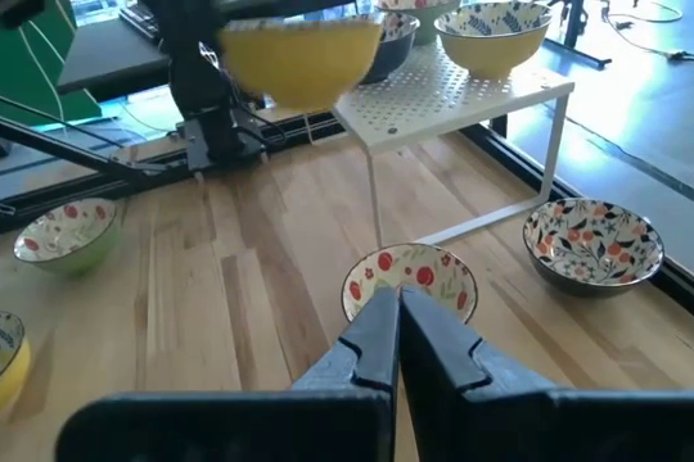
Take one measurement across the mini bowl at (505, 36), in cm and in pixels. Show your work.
Real span ≈ 9.8 cm
Opposite edges: (442, 44), (543, 37)
Span in pixels = sqrt((543 - 442)^2 + (44 - 37)^2) = 101 px
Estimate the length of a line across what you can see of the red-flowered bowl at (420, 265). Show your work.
Real span ≈ 12.0 cm
Opposite edges: (345, 280), (474, 283)
Span in pixels = sqrt((474 - 345)^2 + (283 - 280)^2) = 129 px
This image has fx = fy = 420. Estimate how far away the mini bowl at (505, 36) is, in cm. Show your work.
Distance from the camera = focal length * real span / span in pixels = 420 * 9.8 / 101 = 40.8 cm
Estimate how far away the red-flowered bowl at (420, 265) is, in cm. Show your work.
Distance from the camera = focal length * real span / span in pixels = 420 * 12.0 / 129 = 39.1 cm
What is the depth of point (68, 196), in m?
0.656
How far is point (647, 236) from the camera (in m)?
0.393
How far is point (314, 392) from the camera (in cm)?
3.6
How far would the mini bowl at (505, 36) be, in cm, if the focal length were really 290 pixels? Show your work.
Distance from the camera = focal length * real span / span in pixels = 290 * 9.8 / 101 = 28.1 cm
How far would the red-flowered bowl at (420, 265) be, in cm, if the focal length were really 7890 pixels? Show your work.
Distance from the camera = focal length * real span / span in pixels = 7890 * 12.0 / 129 = 734.0 cm
